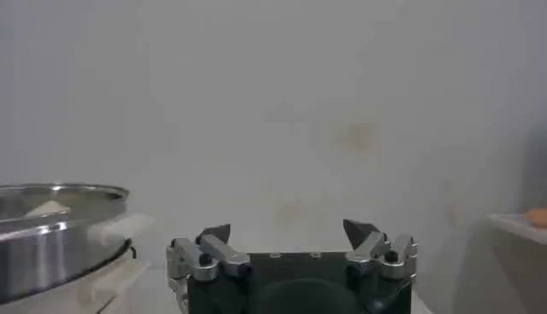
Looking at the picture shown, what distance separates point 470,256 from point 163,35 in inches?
34.57

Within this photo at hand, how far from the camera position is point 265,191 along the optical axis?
0.65 meters

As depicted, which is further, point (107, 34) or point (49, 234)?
point (107, 34)

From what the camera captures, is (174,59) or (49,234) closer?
(49,234)

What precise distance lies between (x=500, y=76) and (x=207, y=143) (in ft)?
2.23

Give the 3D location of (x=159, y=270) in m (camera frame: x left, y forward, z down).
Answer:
(0.271, 0.644, 0.256)

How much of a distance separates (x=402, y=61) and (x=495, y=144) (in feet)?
0.94

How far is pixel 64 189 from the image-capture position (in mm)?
478

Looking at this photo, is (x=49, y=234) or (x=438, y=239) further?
(x=438, y=239)

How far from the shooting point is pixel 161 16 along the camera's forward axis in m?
0.62

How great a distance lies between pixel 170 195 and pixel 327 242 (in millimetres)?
384

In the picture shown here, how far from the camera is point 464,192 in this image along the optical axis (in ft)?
2.10

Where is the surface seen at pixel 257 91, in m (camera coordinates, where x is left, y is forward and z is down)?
(0.040, 0.628, -0.156)

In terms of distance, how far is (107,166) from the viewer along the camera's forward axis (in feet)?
2.14

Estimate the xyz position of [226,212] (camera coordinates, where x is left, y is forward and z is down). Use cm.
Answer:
(11.5, 64.9, 11.8)

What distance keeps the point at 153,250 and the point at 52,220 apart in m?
0.41

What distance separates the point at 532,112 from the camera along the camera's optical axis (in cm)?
62.5

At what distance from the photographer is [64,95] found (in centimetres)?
64.5

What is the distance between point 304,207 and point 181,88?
393 millimetres

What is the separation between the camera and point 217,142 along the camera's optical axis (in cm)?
63.9

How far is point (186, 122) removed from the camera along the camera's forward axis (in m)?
0.64
